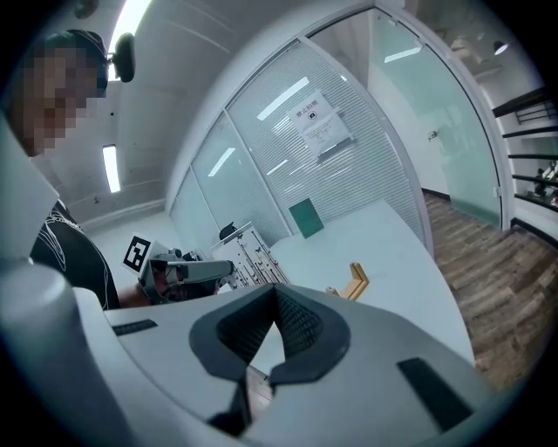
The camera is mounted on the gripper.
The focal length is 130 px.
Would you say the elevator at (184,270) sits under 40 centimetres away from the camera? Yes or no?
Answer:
I can't see the elevator here.
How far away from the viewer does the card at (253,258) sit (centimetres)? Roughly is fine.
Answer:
about 21 centimetres
